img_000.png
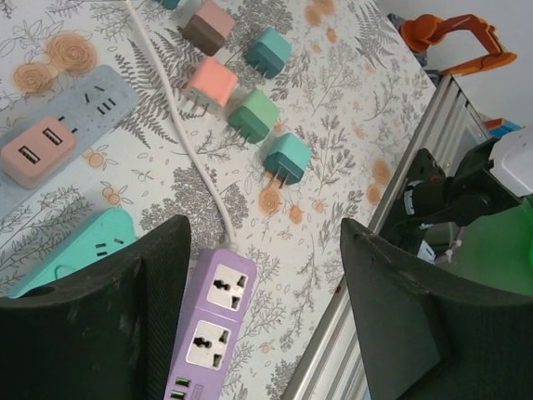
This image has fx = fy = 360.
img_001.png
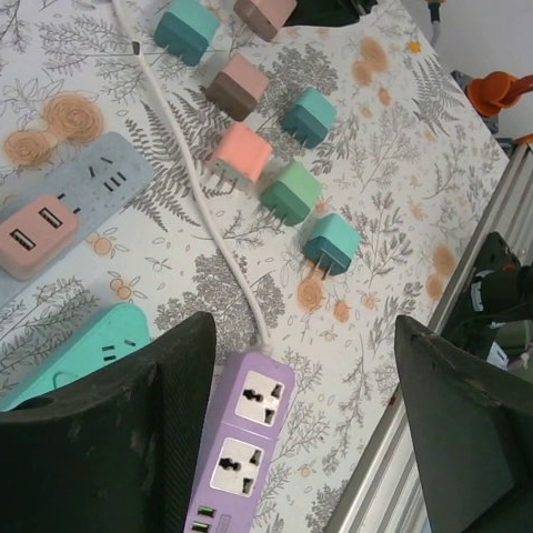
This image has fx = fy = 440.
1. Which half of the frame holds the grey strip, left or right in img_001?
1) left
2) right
1)
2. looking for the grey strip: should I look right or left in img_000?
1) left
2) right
1)
